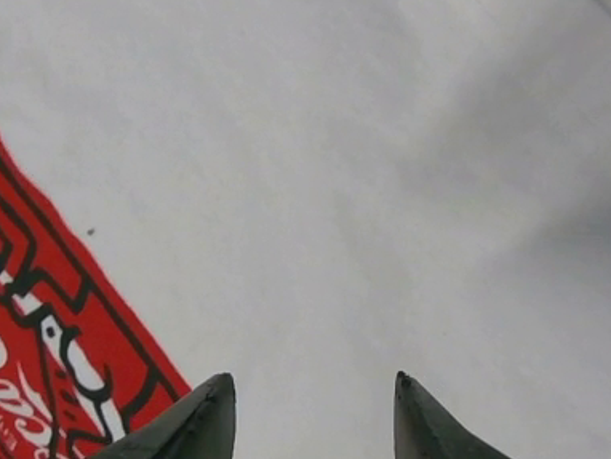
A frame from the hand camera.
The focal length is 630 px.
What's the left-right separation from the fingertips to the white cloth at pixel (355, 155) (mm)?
12 to the right
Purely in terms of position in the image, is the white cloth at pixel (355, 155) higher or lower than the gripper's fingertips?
higher
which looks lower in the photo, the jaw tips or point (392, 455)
point (392, 455)
